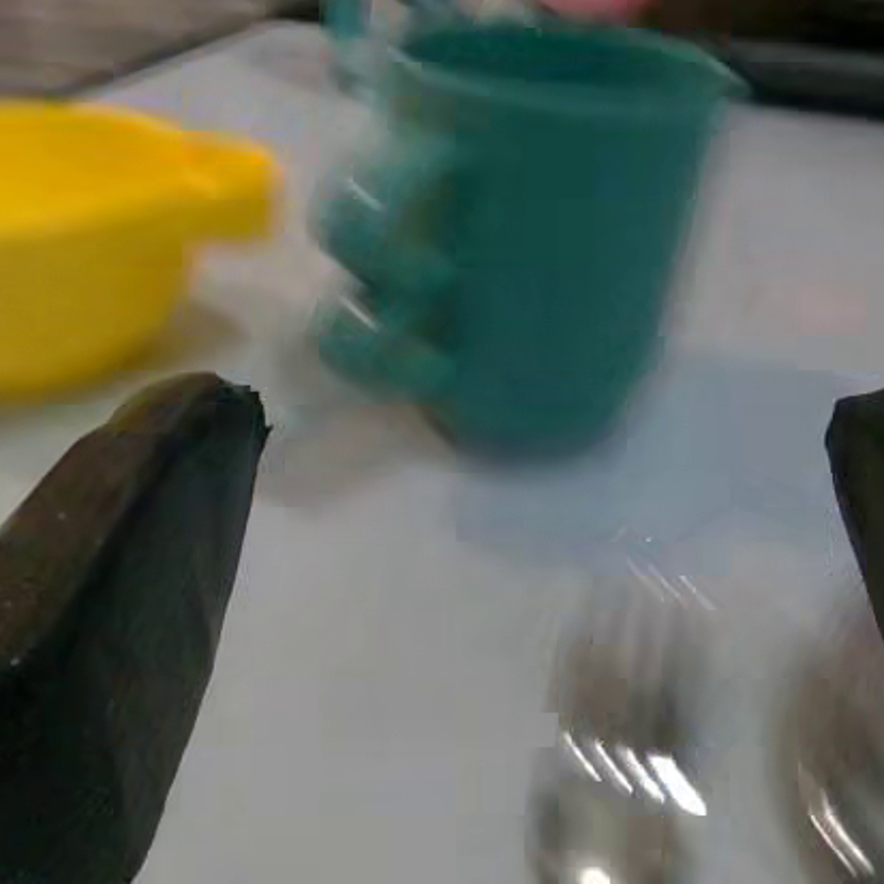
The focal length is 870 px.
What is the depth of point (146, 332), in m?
0.224
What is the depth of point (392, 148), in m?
0.176
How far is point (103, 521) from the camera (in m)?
0.066
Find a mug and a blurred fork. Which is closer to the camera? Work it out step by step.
Mug: pixel (551, 230), depth ≈ 17.4 cm
Blurred fork: pixel (617, 724), depth ≈ 15.2 cm
Depths: 15.2 < 17.4
Closer: blurred fork
